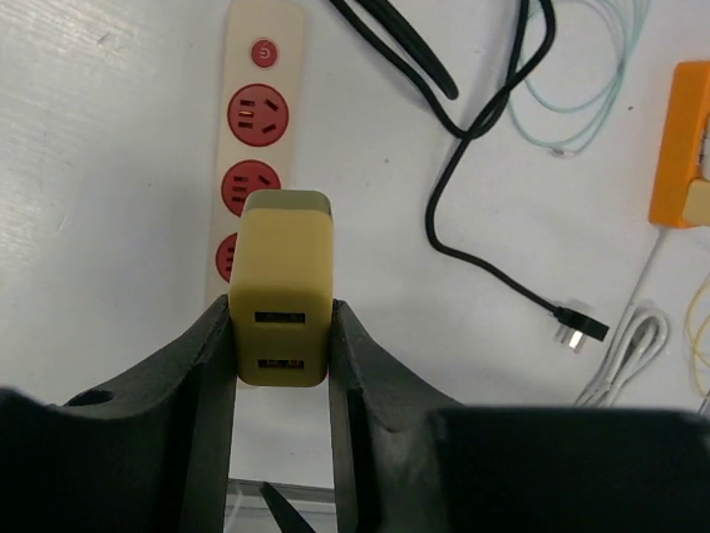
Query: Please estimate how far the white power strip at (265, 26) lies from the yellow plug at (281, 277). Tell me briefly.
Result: They're about 8.3 inches apart.
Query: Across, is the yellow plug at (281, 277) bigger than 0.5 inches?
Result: yes
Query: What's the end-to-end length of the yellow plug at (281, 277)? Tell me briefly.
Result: Looks like 2.2 inches.
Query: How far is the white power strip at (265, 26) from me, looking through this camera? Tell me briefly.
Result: Approximately 11.1 inches.
